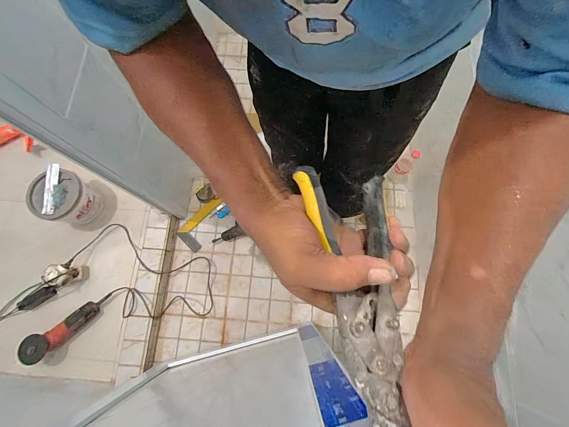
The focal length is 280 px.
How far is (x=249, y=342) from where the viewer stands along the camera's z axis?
1.028 metres

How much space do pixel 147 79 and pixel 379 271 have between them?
0.914ft

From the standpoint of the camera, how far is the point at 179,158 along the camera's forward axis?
1.096 metres

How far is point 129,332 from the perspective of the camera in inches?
39.90

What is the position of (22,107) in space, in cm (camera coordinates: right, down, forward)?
(-42.7, -17.3, 45.6)

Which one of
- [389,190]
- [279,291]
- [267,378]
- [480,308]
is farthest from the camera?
[389,190]

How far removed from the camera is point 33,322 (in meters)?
1.082

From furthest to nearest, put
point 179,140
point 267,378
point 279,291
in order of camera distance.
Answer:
1. point 279,291
2. point 267,378
3. point 179,140

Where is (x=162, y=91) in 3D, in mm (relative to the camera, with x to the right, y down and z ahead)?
(-121, -120, 276)

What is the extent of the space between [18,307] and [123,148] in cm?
85.1

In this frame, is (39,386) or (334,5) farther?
(39,386)

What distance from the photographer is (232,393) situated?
0.927 meters

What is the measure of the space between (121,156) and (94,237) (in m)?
0.581

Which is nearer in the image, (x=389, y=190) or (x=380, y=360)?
(x=380, y=360)

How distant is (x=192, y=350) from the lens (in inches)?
40.81

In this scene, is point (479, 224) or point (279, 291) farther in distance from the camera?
point (279, 291)

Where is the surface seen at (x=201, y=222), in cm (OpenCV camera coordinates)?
(-35.4, 3.8, 119.7)

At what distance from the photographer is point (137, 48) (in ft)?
0.857

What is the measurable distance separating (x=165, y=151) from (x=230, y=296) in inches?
23.48

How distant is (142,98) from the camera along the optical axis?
286 mm

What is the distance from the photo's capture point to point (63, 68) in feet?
1.730

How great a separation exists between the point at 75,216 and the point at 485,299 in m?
1.275

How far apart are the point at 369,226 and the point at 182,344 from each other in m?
1.022
